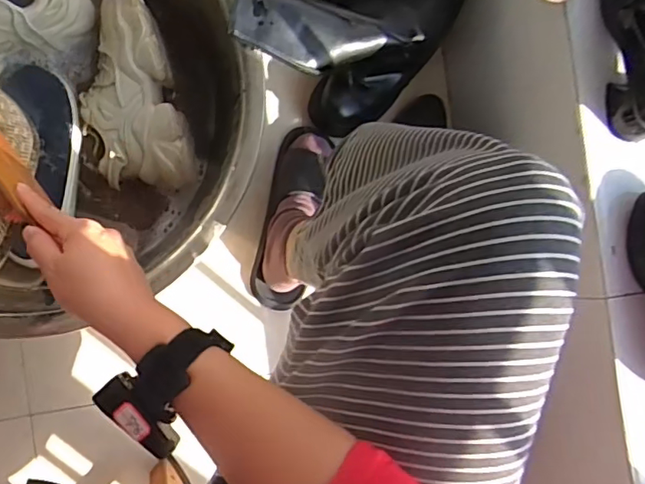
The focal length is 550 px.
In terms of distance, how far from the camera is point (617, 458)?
0.710m

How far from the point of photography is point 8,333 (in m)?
0.543

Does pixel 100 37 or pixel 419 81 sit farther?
pixel 419 81

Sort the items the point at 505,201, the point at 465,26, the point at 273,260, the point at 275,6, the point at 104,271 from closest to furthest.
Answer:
the point at 505,201 < the point at 104,271 < the point at 275,6 < the point at 273,260 < the point at 465,26

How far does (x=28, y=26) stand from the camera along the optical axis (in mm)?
627

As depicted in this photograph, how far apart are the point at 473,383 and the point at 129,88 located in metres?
0.550

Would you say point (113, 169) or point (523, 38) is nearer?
point (113, 169)

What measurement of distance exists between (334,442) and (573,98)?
21.85 inches

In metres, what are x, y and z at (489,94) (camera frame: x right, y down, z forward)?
(0.235, -0.215, 0.878)

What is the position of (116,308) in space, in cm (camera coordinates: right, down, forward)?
(-14.8, 4.8, 36.8)

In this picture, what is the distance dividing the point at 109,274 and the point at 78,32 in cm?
47.0

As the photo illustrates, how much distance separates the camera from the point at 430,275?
1.137 feet

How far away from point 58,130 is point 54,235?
0.335 metres

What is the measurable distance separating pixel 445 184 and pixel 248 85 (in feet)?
1.190

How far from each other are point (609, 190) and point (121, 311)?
0.584 m

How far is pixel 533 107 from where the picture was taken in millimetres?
794

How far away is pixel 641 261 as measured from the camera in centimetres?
69.7

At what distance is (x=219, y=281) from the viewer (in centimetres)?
80.4

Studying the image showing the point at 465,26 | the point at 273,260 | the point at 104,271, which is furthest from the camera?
the point at 465,26

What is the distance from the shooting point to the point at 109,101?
68.6 centimetres

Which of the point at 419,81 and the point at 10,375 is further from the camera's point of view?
the point at 419,81

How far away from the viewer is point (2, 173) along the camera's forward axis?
427mm

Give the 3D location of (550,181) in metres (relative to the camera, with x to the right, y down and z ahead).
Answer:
(0.129, -0.035, 0.355)
